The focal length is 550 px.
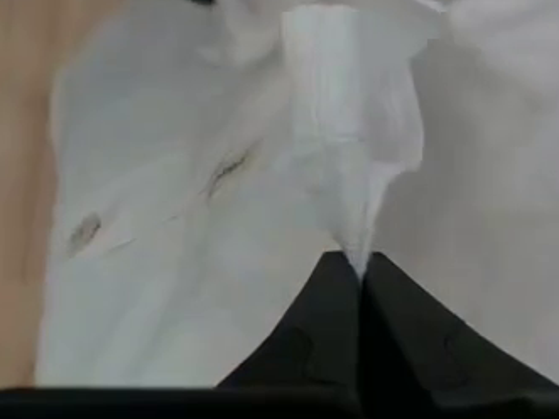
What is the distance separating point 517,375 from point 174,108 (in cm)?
23.4

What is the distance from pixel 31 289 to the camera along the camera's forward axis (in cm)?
28.9

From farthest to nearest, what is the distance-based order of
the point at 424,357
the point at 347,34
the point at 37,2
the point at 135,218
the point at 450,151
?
the point at 37,2 → the point at 135,218 → the point at 450,151 → the point at 347,34 → the point at 424,357

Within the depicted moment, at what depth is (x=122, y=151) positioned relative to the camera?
0.921ft

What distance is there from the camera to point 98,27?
319 millimetres

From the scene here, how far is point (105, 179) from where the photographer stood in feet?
0.923

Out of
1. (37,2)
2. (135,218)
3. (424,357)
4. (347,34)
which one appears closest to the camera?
(424,357)

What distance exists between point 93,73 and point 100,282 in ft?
0.389

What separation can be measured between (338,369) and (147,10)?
275 millimetres

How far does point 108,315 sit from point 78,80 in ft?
0.450

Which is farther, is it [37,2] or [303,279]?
[37,2]

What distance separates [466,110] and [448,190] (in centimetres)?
3.1

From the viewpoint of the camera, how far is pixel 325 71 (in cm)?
12.1

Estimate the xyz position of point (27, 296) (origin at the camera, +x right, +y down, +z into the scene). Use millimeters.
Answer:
(-130, 45, 288)

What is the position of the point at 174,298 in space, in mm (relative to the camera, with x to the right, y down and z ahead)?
(-46, 39, 244)

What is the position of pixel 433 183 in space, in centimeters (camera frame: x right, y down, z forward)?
(5.8, -1.0, 20.5)

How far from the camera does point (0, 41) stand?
360 mm

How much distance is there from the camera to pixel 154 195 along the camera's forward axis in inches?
10.40

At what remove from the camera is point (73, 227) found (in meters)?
0.284

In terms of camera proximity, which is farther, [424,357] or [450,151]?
[450,151]

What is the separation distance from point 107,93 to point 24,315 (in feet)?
0.403

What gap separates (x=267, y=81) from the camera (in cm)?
24.4

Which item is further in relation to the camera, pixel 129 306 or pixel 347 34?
pixel 129 306
